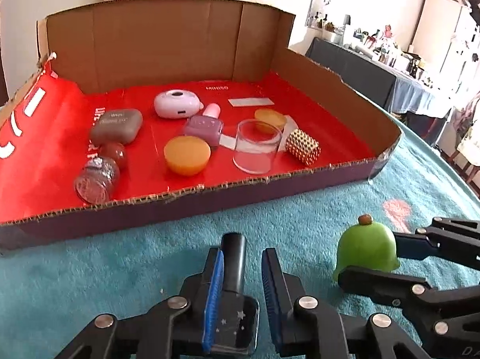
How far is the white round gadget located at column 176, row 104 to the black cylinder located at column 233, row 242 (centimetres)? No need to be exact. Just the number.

17

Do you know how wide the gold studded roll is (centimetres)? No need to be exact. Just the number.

4

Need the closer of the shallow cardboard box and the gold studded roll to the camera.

gold studded roll

